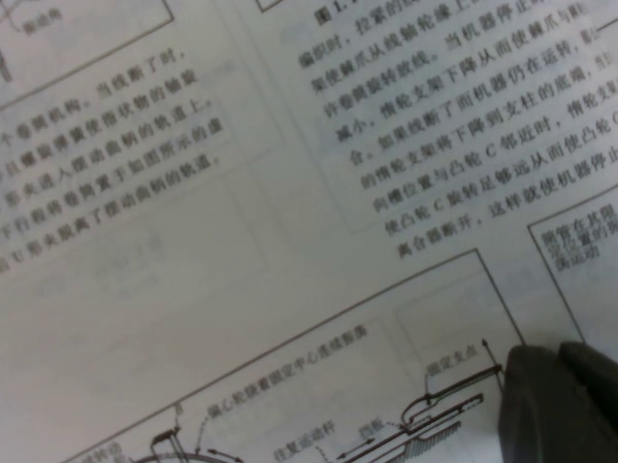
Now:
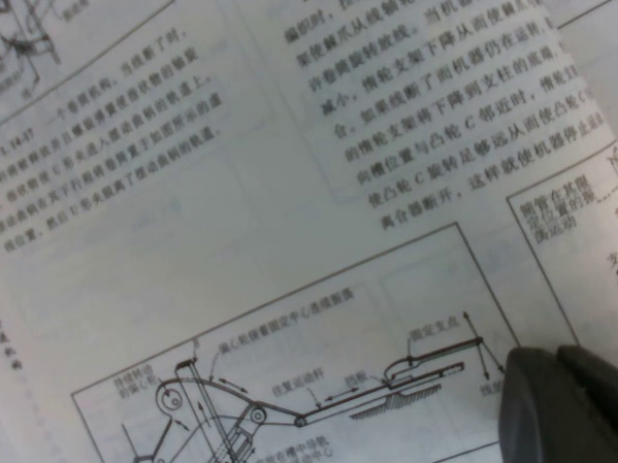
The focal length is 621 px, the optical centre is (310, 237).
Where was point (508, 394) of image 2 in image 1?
on the gripper
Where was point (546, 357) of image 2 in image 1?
on the gripper
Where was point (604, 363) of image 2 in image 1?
on the gripper
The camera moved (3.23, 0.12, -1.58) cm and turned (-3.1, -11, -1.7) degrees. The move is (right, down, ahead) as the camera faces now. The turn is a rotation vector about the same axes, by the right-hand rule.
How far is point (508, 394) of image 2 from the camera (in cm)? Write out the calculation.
Same point in image 1: it moves with the camera, so can't triangulate
Depth ≈ 10.9 cm
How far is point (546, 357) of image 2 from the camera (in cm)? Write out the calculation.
Same point in image 1: it moves with the camera, so can't triangulate
Depth ≈ 10.5 cm
